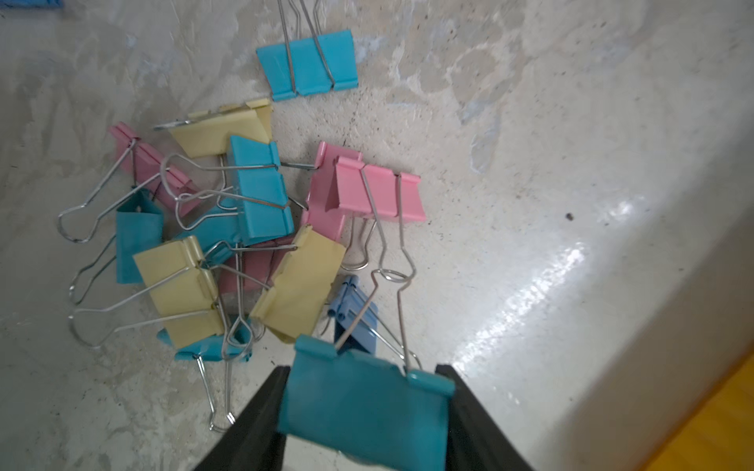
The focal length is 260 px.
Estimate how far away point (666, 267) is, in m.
0.14
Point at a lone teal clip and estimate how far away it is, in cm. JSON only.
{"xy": [308, 65], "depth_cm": 13.2}
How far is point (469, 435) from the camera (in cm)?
6.5
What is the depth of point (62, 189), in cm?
16.5
